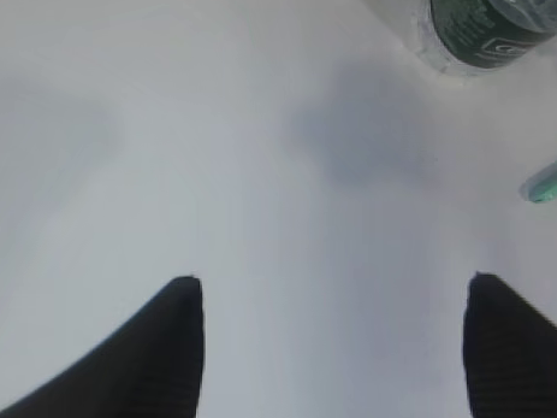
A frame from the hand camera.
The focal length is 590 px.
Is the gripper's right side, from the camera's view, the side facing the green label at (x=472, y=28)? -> yes
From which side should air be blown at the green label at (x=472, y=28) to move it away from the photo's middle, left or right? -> left
